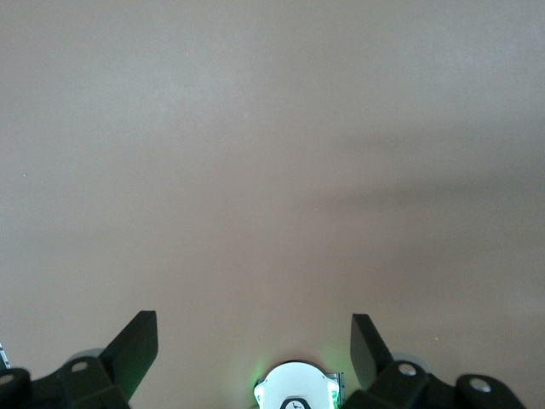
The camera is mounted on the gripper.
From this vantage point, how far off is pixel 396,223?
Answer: The camera is 61.3 cm from pixel 396,223.
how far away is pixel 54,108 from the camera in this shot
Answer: Its depth is about 57.4 cm.
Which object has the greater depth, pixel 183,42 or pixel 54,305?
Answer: Pixel 54,305 is further away.
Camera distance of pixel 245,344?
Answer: Roughly 70.0 cm.
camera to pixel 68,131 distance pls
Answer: Close to 58.5 cm.
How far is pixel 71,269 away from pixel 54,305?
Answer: Around 9.8 cm.
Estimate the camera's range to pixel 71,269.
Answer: 66.2 cm.
